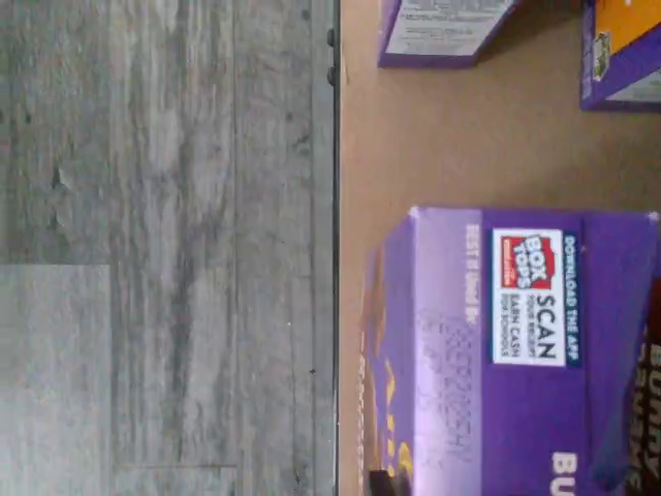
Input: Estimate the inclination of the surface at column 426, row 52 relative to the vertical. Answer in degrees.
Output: 0
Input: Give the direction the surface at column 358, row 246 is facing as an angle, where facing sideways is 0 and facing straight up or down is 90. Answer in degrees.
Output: 90
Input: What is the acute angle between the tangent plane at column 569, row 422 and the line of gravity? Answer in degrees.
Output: 87
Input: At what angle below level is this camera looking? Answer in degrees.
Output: 90
